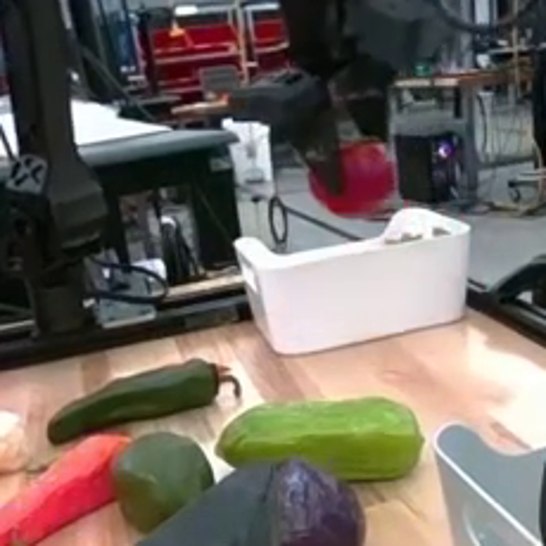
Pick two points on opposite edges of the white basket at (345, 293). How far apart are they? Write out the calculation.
True size ≈ 8.5 cm
Edge pixels: (353, 242), (369, 338)
Size in the image = √((369 − 353)² + (338 − 242)²) = 97 px
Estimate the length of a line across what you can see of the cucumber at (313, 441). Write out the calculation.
True size ≈ 12.1 cm
Edge pixels: (216, 447), (420, 435)
Size in the image = √((420 − 216)² + (447 − 435)²) = 204 px
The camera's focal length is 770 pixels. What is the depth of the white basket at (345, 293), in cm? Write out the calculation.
Distance = focal length × true size ÷ size in the image = 770 × 8.5 ÷ 97 = 67.5 cm
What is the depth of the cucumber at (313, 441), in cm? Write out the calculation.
Distance = focal length × true size ÷ size in the image = 770 × 12.1 ÷ 204 = 45.7 cm
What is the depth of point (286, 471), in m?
0.370
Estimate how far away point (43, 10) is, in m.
0.618
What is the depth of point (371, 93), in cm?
54.6
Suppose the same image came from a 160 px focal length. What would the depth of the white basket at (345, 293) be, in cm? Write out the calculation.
Distance = focal length × true size ÷ size in the image = 160 × 8.5 ÷ 97 = 14.0 cm
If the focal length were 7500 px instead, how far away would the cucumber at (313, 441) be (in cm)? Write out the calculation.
Distance = focal length × true size ÷ size in the image = 7500 × 12.1 ÷ 204 = 444.9 cm
